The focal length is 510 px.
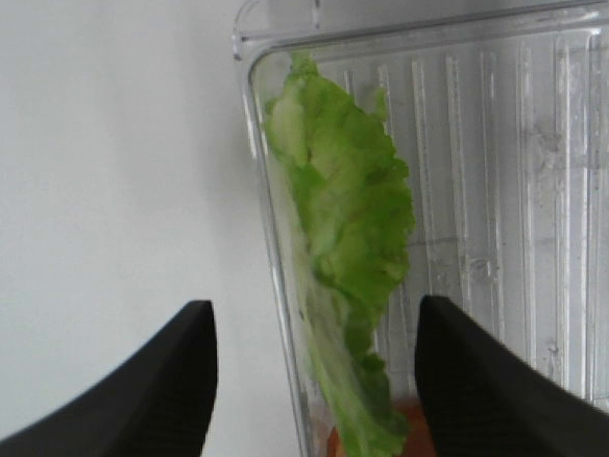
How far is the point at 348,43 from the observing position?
0.531 ft

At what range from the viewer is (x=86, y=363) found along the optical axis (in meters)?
0.203

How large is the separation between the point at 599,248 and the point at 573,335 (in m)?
0.034

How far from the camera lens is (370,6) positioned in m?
0.159

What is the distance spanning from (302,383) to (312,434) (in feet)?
0.076

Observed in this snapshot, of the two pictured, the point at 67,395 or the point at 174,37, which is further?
the point at 67,395

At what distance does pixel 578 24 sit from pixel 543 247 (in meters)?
0.075

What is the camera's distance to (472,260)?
185mm

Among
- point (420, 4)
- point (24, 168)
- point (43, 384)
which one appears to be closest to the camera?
point (420, 4)

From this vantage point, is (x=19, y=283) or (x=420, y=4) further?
(x=19, y=283)

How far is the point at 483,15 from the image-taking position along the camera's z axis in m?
0.158

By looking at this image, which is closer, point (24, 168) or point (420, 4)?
point (420, 4)

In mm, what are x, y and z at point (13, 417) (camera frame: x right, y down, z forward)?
(-115, 74, 212)

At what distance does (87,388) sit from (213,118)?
4.63 inches

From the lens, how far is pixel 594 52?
0.161 metres

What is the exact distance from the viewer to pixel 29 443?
0.223 ft

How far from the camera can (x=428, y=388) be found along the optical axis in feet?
0.369

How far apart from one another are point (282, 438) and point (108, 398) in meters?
0.145

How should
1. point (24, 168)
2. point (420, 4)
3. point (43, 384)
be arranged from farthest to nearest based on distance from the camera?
point (43, 384)
point (24, 168)
point (420, 4)

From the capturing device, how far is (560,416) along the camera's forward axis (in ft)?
0.238

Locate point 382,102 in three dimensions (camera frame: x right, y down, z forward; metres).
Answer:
(0.026, -0.042, 0.168)

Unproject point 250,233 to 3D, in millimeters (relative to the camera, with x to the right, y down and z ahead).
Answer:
(-19, 2, 184)

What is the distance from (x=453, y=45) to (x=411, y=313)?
9.5 centimetres
